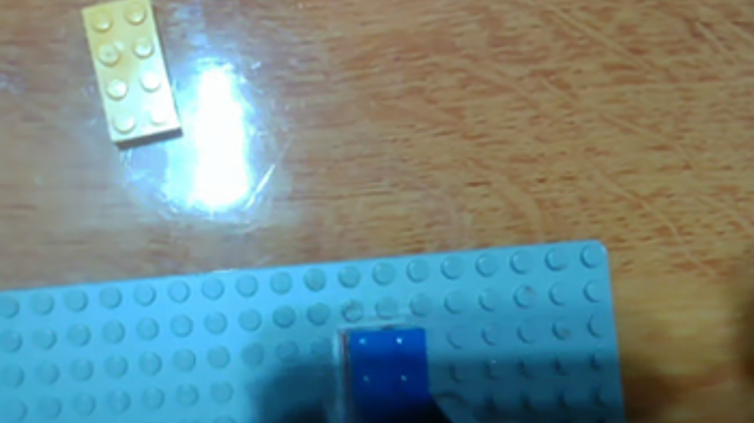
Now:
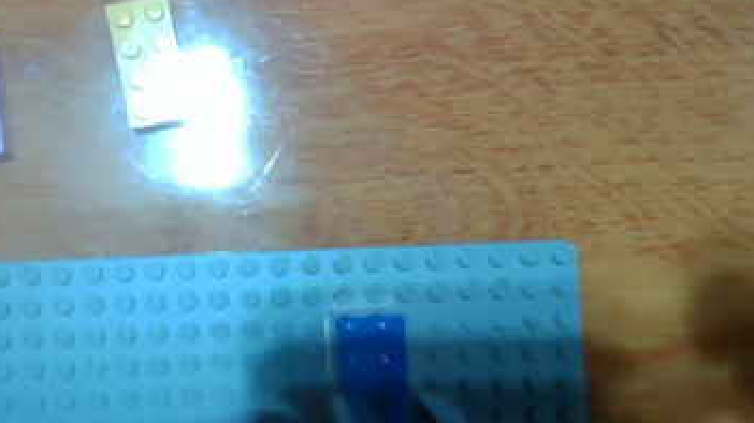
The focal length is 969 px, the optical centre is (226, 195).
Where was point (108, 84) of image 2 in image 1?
[86, 95]
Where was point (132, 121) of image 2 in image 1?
[113, 134]
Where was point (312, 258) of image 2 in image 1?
[316, 273]
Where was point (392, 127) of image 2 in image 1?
[398, 137]
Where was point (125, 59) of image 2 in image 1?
[104, 66]
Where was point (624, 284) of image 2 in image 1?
[658, 305]
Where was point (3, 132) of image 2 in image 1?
out of view
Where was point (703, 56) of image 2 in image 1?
[739, 54]
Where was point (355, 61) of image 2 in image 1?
[357, 65]
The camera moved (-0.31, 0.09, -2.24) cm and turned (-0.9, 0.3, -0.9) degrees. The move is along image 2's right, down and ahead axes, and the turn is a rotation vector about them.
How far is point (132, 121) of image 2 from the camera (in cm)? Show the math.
Same point in image 1: (113, 134)
Lens distortion: small
Without the rotation = (113, 134) rotated by (0.9, -0.3, 0.9) degrees = (109, 117)
Parallax in x = 109 − 132 = -23 px
Pixels from centre = 109 − 226 = -117 px
Depth = (focal length × move right − pixels from centre × move ahead) ÷ parallax = (969 × (-0.31) − (-117) × (-2.24)) ÷ (-23) = (-300.39 − 262.08) ÷ (-23) = -562.47 ÷ (-23) = 24.5 cm
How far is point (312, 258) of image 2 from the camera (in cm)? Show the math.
Same point in image 1: (316, 273)
Lens distortion: small
Without the rotation = (316, 273) rotated by (0.9, -0.3, 0.9) degrees = (310, 259)
Parallax in x = 310 − 312 = -2 px, too small to triangulate
Estimated depth ≈ 24.6 cm
